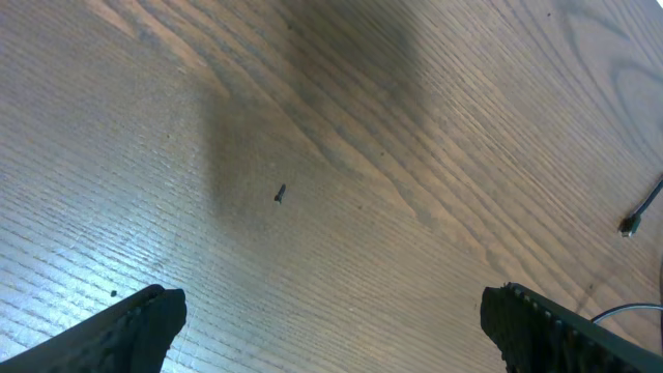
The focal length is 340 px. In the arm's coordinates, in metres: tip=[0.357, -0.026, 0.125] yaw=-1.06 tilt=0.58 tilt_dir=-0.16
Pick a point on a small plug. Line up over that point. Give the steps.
Small plug: pixel (629, 224)
Where the gripper would land: (255, 236)
Gap right in the image ~ 0.387 m
Gap up in the image ~ -0.006 m (measured in the arm's xy plane; from this camera angle, the point appears above the landing spot)
Image right, in the arm's axes = (cos(yaw), sin(yaw)) = (cos(-1.06), sin(-1.06)) = (0.489, -0.872)
Image up, in the arm's axes = (-sin(yaw), cos(yaw)) = (0.872, 0.489)
Move = gap right * image right + gap up * image up = 0.387 * (0.489, -0.872) + (-0.006) * (0.872, 0.489) = (0.184, -0.340) m
New position = tip + move = (0.357, -0.026) + (0.184, -0.340) = (0.541, -0.366) m
Length of the move = sqrt(0.184**2 + (-0.340)**2) = 0.387 m
Lined up before moving (within 0.02 m)? 0.387 >= 0.02, so no
